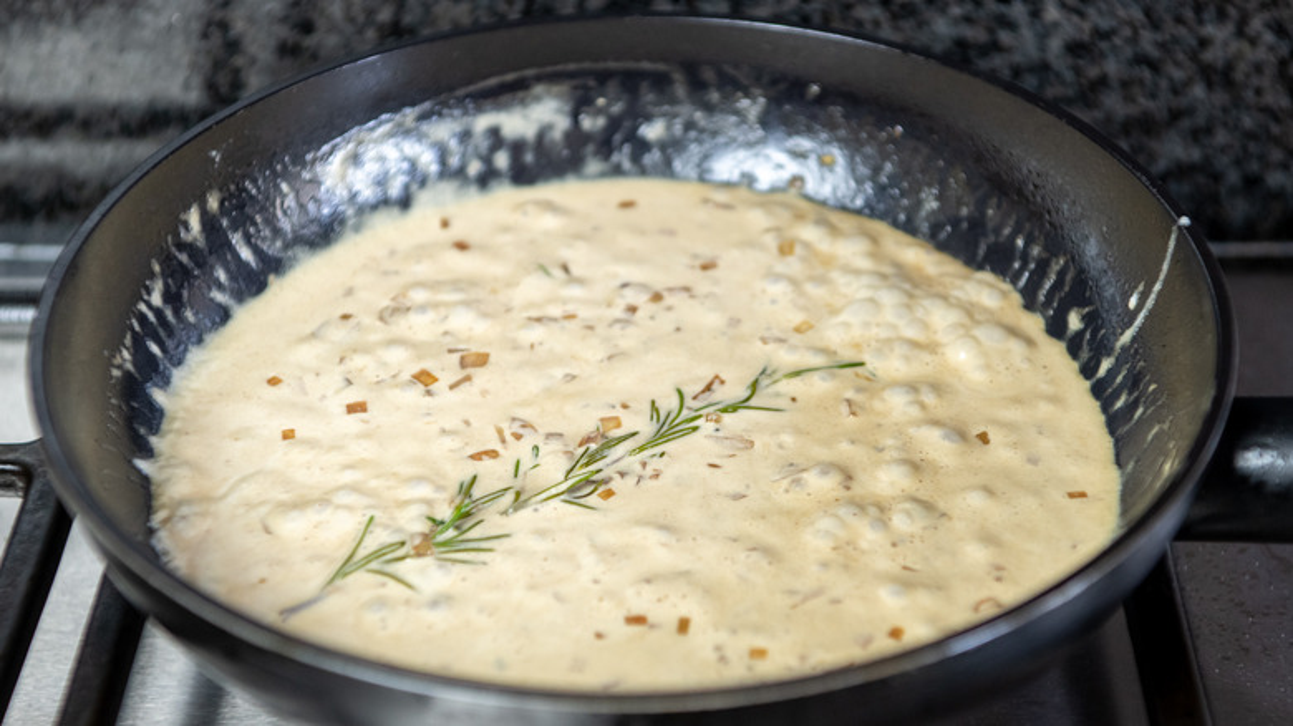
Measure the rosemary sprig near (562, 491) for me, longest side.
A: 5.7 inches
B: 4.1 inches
A
